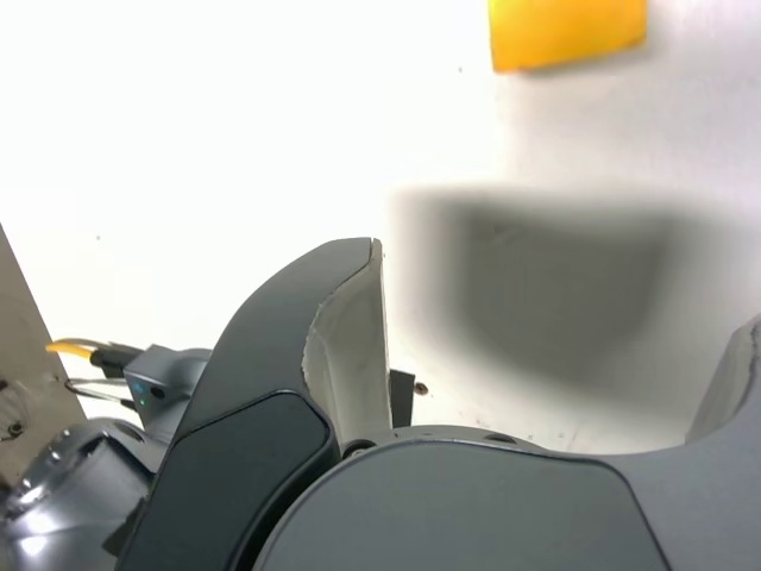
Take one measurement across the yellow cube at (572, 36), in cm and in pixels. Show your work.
True size: about 4.1 cm
Edges: (489, 36), (646, 36)
Apparent size = 646 - 489 = 157 px
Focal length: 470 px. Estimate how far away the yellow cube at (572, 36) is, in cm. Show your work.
Distance = focal length * true size / apparent size = 470 * 4.1 / 157 = 12.3 cm
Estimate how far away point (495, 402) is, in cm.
25.8
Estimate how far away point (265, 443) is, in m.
0.066
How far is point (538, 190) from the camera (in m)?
0.191
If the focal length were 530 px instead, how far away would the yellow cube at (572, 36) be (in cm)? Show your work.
Distance = focal length * true size / apparent size = 530 * 4.1 / 157 = 13.8 cm
